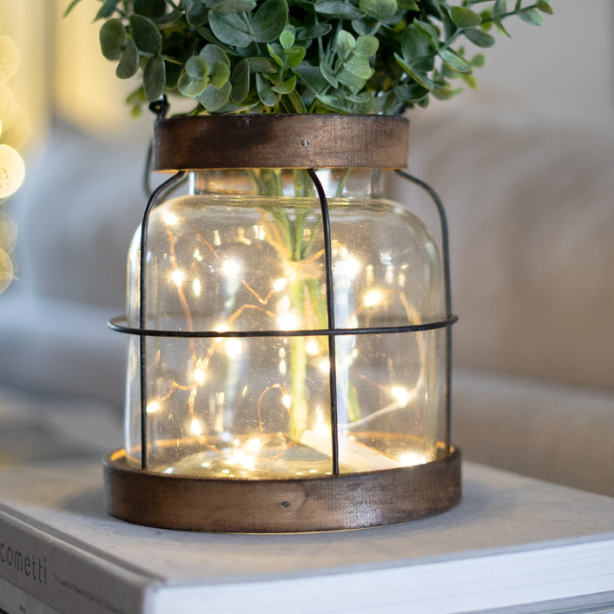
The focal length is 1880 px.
Estimate the distance between the camera and the wooden lantern base. (Unit: metres)
0.894 meters.
Estimate depth: the wooden lantern lid. (Unit: metres)
0.920 meters.
Along the viewing direction, how far away is the green eucalyptus plant seen at (295, 3)? (Unit: metres)
0.949 meters.
Compute the norm of the vector from the glass lantern jar seen at (287, 326) to the wooden lantern lid seen at (280, 142). (Unit: metres)
0.091 meters.
Compute the depth of the glass lantern jar seen at (287, 326) in camera coordinates. (Unit: metres)
0.927 meters.
Tell me how far into the scene the spot at (416, 340) sits, measured from the camera. (Unit: metres)
0.966 meters.
How far does the camera sit from the spot at (349, 31)? (Unit: metres)
0.954 meters.
Where along the depth axis is the spot at (331, 399), counting from the camera? (Unit: metres)
0.906 meters.
